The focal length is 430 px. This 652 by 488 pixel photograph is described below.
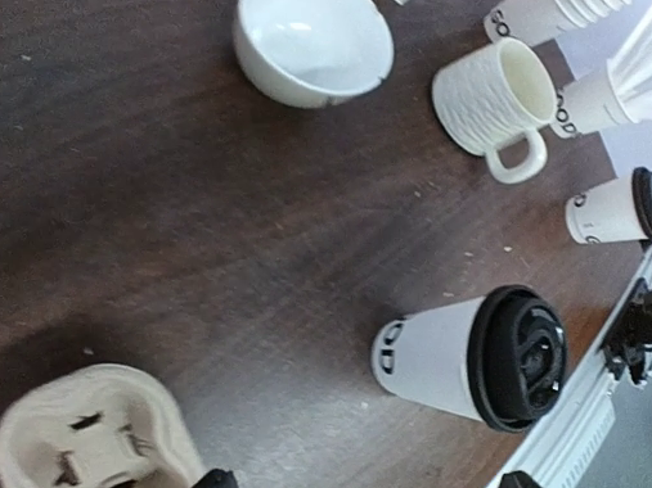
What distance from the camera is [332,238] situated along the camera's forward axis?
1.044 feet

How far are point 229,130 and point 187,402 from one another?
0.605 ft

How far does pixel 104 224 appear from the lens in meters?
0.245

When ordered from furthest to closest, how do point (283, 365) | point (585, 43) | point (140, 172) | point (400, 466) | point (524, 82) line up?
point (585, 43) → point (524, 82) → point (400, 466) → point (283, 365) → point (140, 172)

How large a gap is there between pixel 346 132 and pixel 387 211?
7.2 centimetres

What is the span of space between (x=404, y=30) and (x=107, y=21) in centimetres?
28.3

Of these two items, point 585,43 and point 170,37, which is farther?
point 585,43

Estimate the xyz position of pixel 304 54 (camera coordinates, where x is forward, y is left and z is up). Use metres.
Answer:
(0.323, 0.019, 0.151)

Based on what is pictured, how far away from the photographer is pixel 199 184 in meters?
0.279

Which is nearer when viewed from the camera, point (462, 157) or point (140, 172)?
point (140, 172)

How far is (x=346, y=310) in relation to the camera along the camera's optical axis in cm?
31.2

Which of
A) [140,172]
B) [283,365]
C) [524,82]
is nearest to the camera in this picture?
[140,172]

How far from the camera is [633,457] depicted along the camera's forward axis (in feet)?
1.618

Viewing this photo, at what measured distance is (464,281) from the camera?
37.5cm

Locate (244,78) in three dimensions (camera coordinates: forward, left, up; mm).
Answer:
(309, 62, 125)

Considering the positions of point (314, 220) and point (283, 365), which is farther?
point (314, 220)

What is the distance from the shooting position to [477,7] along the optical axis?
487 millimetres

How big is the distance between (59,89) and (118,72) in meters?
0.043

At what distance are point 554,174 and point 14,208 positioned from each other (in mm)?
552

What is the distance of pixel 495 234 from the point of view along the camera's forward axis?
407 millimetres

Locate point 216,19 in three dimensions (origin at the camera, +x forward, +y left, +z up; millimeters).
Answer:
(306, 89, 177)

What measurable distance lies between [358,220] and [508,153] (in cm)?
22.7

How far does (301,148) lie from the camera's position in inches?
12.61
